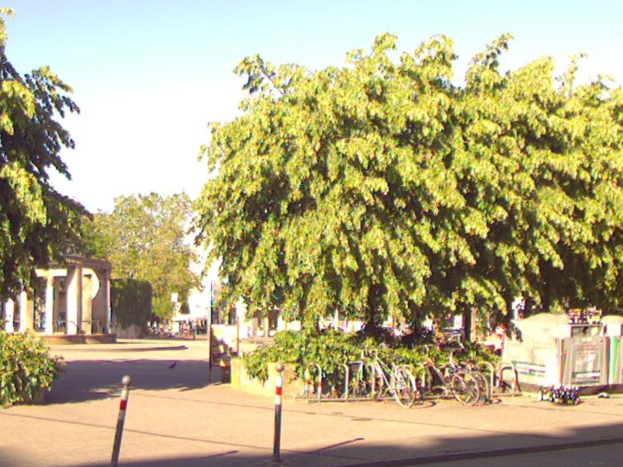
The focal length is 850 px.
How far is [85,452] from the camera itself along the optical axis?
916cm

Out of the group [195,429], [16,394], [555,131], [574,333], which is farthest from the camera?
[555,131]

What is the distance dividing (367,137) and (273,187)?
6.55 feet

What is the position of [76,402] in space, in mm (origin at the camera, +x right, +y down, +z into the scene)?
(-3747, 2594, 13109)

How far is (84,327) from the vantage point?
39.6 m

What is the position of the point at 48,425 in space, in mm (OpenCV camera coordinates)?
(-3495, 2459, 10822)

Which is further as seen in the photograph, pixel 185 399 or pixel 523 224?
pixel 523 224

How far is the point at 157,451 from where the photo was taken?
9485 millimetres

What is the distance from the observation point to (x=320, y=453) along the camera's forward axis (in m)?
9.74

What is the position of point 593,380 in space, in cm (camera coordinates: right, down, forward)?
(566, 293, 1859)

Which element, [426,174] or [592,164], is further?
[592,164]

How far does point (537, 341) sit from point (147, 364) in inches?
371

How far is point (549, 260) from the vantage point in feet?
68.6

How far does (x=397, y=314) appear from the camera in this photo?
1740 cm

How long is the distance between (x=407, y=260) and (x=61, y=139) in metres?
6.67

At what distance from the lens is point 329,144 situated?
16.4 metres

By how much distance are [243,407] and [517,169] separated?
7990 mm

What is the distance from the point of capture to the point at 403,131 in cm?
1798

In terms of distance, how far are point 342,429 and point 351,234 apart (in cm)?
501

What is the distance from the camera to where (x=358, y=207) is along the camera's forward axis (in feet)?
54.7

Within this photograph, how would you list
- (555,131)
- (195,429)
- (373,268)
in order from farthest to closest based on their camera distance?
1. (555,131)
2. (373,268)
3. (195,429)

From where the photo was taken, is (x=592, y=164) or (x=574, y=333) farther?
(x=592, y=164)

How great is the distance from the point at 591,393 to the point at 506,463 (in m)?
8.88
